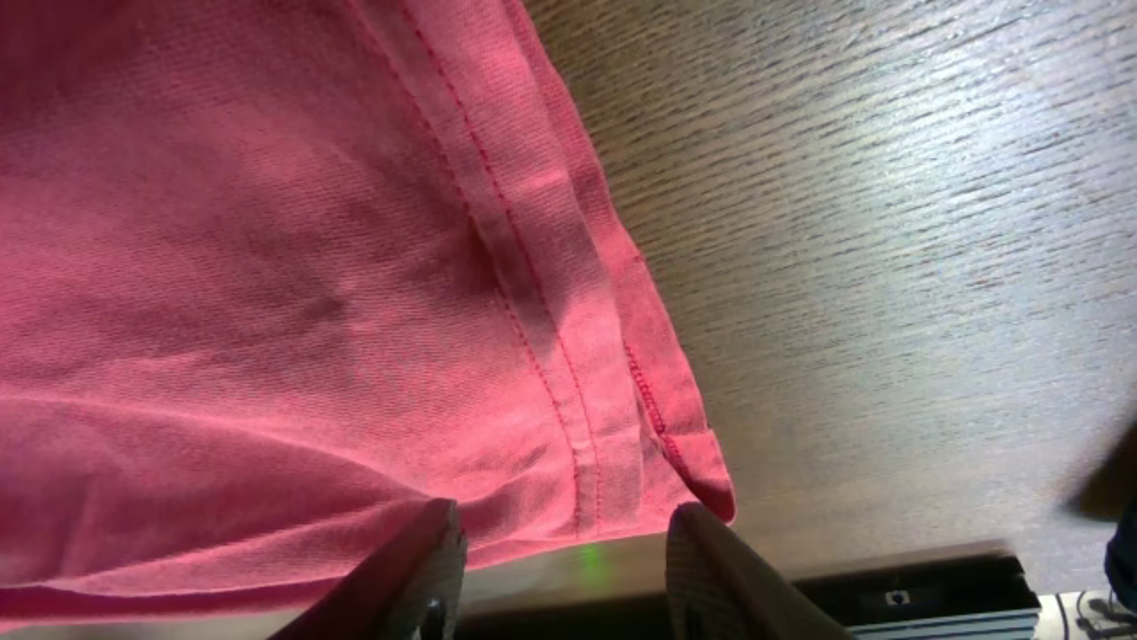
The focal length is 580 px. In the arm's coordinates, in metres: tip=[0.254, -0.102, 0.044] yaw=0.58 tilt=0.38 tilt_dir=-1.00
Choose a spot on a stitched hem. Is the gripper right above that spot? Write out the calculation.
Stitched hem: at (587, 384)
Where the gripper would land: (564, 370)
Gap right in the image ≈ 0.005 m
Gap up in the image ≈ -0.007 m
Image right, in the arm's axes = (cos(yaw), sin(yaw)) = (cos(0.58), sin(0.58)) = (0.836, 0.548)
Image up, in the arm's axes = (-sin(yaw), cos(yaw)) = (-0.548, 0.836)
Move = gap right × image right + gap up × image up = 0.005 × (0.836, 0.548) + (-0.007) × (-0.548, 0.836) = (0.008, -0.003) m
Target = tip + move = (0.254, -0.102) + (0.008, -0.003) = (0.262, -0.105) m
Distance to move = √(0.008² + (-0.003)²) = 0.009 m
Lined up (within 0.02 m)? 0.009 < 0.02, so yes
